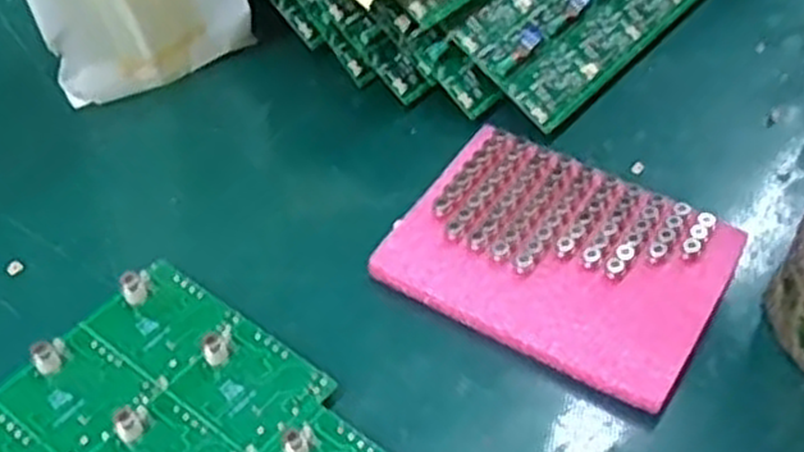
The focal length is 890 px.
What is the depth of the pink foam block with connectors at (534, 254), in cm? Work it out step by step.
Endpoints: (423, 194), (704, 333)
Physical size ≈ 14.5 cm
Size in pixels = √((704 − 423)² + (333 − 194)²) = 313 px
Depth = focal length × physical size / size in pixels = 890 × 14.5 / 313 = 41.2 cm
